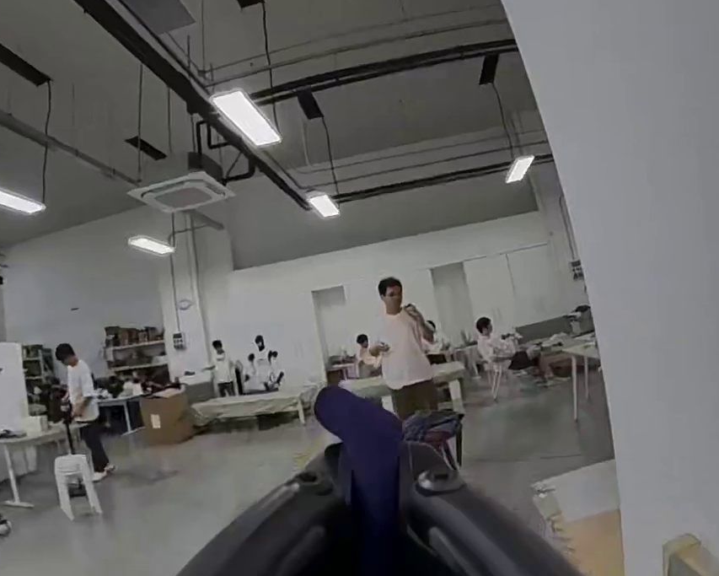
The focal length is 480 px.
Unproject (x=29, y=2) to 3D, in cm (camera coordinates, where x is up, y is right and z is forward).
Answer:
(314.8, -386.6, 400.4)

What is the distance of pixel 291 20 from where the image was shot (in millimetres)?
5639

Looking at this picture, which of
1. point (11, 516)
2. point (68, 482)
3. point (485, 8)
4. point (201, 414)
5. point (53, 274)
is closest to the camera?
point (11, 516)

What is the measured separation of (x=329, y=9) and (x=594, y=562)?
6.324m

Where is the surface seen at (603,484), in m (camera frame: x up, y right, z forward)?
(-1.318, 1.565, 2.724)

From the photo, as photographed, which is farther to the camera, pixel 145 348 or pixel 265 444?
pixel 145 348

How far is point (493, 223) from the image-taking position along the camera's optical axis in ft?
27.577

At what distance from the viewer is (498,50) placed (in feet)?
13.867

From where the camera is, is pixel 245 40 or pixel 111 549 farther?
pixel 245 40

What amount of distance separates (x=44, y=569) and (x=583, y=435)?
4.449m

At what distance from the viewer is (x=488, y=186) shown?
28.051ft

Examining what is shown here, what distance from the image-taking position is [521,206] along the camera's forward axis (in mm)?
8462

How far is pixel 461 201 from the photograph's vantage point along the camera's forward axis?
8.544 metres

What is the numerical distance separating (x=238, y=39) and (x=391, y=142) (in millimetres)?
4630

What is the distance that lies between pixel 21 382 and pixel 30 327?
4707 millimetres

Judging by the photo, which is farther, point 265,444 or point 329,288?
point 329,288

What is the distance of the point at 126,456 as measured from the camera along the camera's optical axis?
639.9 cm

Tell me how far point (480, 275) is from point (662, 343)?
25.331 feet

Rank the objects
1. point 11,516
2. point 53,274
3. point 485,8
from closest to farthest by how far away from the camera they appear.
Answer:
1. point 11,516
2. point 485,8
3. point 53,274

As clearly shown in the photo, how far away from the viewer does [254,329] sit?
8.564 meters

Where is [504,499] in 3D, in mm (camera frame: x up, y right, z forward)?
(-1488, 986, 3052)

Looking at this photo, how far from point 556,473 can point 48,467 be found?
642.8 centimetres

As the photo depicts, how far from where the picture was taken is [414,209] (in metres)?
8.601
